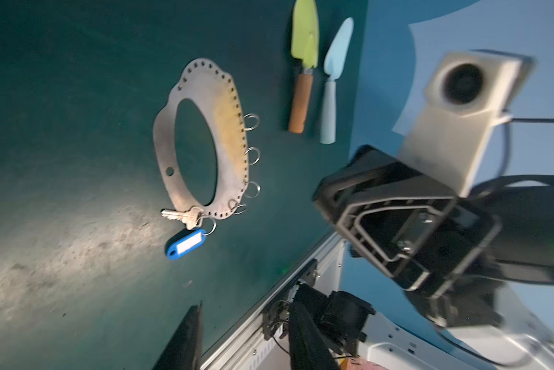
### If someone wrongly assumed the pale blue shovel and the blue tag at x=191, y=241 were equally far from the camera, would they overestimate or underestimate how big the blue tag at x=191, y=241 is compared with the pale blue shovel?
A) underestimate B) overestimate
B

### Pulled directly away from the camera, would the pale blue shovel lead the way ahead of the blue tag at x=191, y=241?
A) yes B) no
A

### A person stands across from the camera looking straight at it. To that person, is the blue tag at x=191, y=241 on the left or right side of the pale blue shovel?
A) right B) left
A

### To nudge the pale blue shovel with the gripper, which way should the gripper head, left or right, from the camera's view?
A) right B) left
A

